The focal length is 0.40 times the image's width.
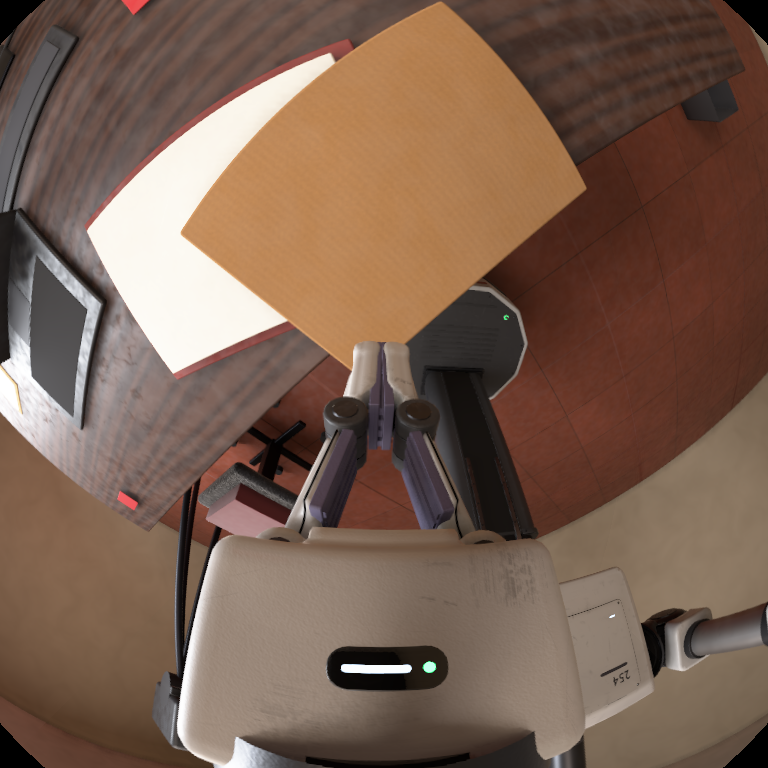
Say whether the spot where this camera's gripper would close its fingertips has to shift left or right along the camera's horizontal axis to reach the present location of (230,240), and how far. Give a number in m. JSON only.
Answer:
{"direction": "left", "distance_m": 0.187}

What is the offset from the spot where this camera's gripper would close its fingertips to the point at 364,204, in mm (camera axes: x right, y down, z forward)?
(-21, -209, 184)

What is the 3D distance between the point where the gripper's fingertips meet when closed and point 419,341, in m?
0.96

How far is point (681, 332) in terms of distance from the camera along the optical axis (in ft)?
4.19

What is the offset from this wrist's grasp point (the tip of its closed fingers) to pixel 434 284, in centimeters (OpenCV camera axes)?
(6.8, -13.0, 25.4)

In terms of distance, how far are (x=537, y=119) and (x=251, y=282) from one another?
0.44m

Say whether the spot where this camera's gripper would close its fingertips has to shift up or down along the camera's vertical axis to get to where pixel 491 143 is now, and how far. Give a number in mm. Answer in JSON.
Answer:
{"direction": "up", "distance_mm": 297}

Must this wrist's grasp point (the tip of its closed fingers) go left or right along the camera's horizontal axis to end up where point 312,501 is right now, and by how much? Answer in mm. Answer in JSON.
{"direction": "left", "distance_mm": 17}

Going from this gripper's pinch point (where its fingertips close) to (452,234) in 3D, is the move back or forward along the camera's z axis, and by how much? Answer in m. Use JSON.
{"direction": "forward", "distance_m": 0.217}

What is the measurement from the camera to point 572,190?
1.059 ft

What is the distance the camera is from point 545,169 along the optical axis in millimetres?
306

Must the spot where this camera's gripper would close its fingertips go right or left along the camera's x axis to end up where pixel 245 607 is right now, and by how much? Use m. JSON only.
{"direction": "left", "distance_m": 0.022}

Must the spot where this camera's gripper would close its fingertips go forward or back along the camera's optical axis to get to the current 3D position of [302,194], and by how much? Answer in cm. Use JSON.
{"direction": "forward", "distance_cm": 16.7}

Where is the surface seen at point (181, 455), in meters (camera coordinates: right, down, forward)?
(-0.555, 0.196, 0.706)

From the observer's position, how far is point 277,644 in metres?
0.04

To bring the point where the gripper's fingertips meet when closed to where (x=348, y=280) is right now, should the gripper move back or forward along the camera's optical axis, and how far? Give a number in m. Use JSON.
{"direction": "forward", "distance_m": 0.237}

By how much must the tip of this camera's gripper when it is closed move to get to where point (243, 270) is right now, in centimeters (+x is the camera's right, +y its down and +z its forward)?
(-17.5, -14.1, 20.7)

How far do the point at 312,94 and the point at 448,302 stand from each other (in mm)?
324

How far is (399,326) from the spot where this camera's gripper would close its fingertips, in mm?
294

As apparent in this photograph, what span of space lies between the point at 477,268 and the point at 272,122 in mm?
320
